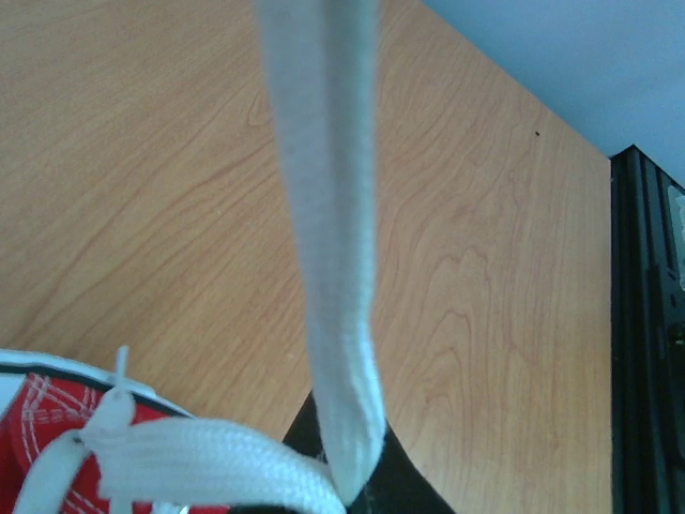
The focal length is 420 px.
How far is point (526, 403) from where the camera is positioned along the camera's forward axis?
0.262 metres

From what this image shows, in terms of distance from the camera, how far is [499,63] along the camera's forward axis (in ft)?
1.771

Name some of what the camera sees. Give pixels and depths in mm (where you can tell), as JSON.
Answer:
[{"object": "white lace", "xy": [321, 214]}, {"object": "red canvas", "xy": [32, 428], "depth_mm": 115}]

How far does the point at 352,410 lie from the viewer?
0.080 metres

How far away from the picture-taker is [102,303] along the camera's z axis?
0.178 meters

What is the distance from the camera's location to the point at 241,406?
0.185m

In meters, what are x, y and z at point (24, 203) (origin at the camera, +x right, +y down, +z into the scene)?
(-0.138, -0.024, 0.182)

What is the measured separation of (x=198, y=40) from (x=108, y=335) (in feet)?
0.678

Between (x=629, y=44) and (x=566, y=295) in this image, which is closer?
(x=566, y=295)

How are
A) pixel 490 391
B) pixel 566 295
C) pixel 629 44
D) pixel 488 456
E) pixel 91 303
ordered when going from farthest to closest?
pixel 629 44
pixel 566 295
pixel 490 391
pixel 488 456
pixel 91 303

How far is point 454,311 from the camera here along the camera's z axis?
0.885 ft

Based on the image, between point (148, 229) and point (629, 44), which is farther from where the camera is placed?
point (629, 44)

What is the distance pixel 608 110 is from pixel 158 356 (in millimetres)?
593

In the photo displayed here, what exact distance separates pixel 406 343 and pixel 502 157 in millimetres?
232

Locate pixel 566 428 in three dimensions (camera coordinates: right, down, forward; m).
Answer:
(0.147, 0.109, 0.267)

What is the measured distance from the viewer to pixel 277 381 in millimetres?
197

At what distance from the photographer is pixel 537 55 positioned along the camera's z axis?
1.694 feet

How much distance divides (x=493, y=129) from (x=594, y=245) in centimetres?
14.5
